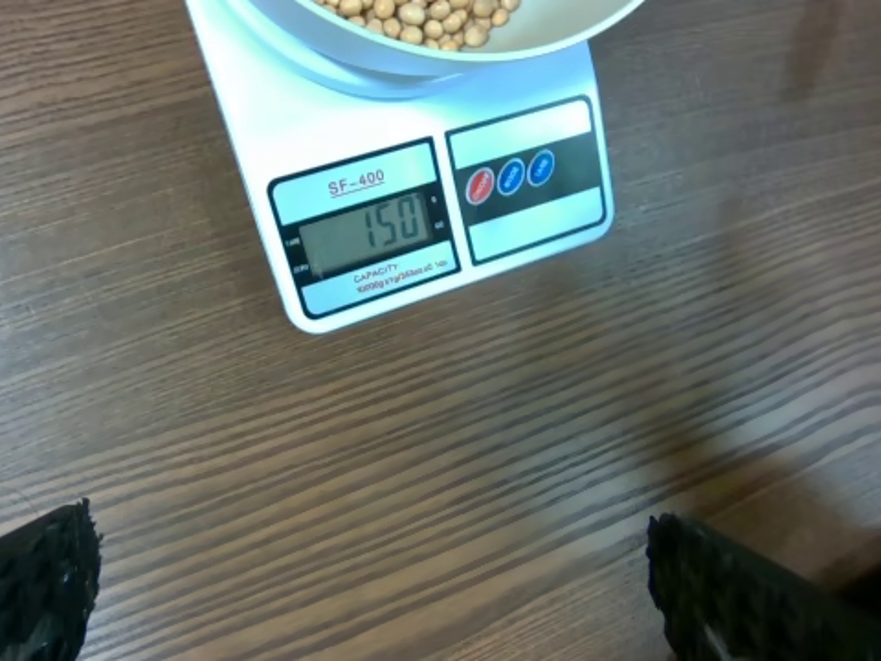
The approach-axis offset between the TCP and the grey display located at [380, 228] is 0.16 m.
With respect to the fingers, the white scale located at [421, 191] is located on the right.
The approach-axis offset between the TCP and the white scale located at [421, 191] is 0.17 m.
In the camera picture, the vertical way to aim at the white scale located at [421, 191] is up.
